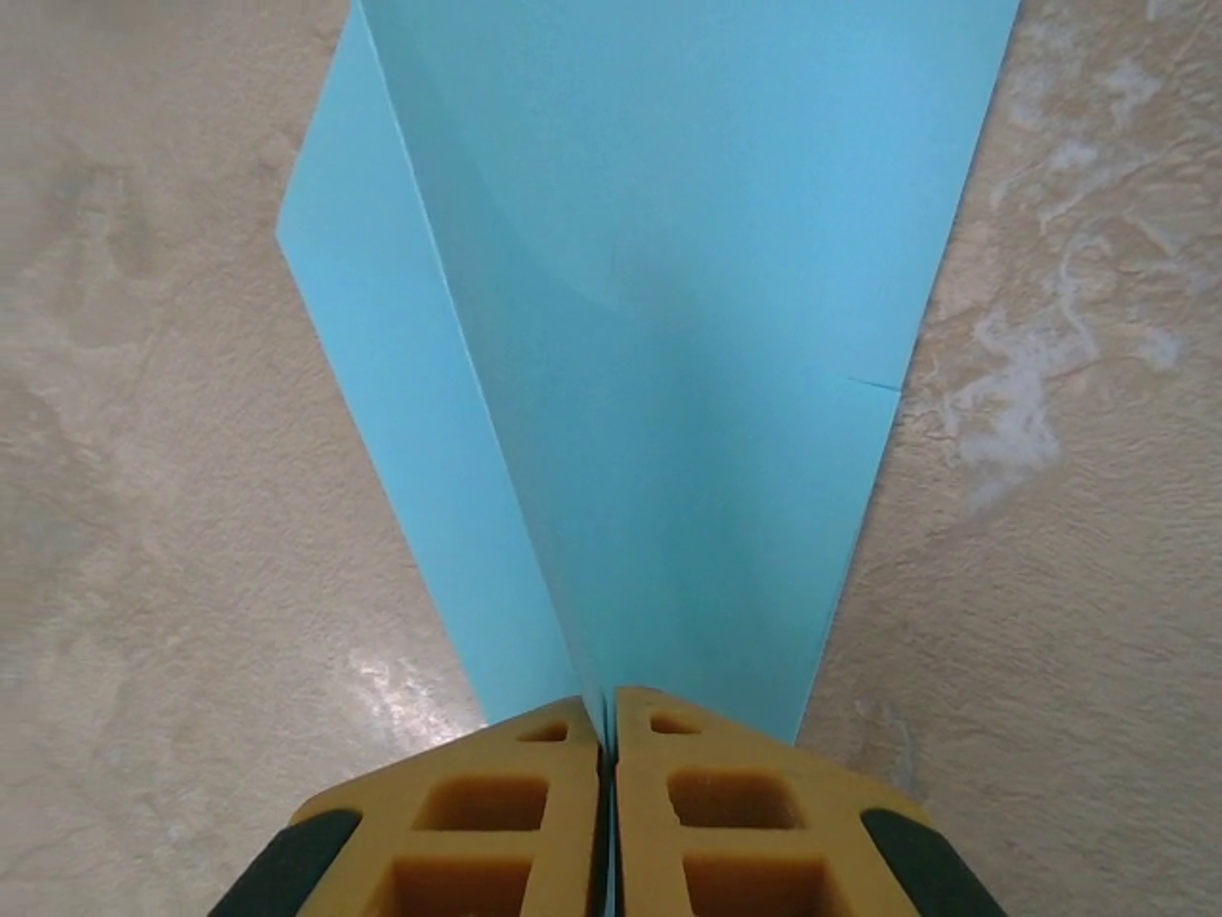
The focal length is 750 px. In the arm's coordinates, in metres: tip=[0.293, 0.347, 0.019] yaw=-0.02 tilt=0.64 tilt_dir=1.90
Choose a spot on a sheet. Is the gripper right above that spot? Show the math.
Sheet: pixel (707, 344)
Going straight down, the gripper lands at: (624, 715)
Offset right in the picture: about 0.012 m
Offset up in the picture: about 0.049 m
Picture right, in the arm's axes = (cos(yaw), sin(yaw)) = (cos(-0.02), sin(-0.02)) = (1.000, -0.020)
Picture up, in the arm's axes = (-sin(yaw), cos(yaw)) = (0.020, 1.000)
Move = offset right * picture right + offset up * picture up = 0.012 * (1.000, -0.020) + 0.049 * (0.020, 1.000) = (0.013, 0.049) m
Goal = tip + move = (0.293, 0.347) + (0.013, 0.049) = (0.306, 0.396) m
Distance to move = sqrt(0.013^2 + 0.049^2) = 0.051 m
Lined up (within 0.02 m)? 0.051 >= 0.02, so no
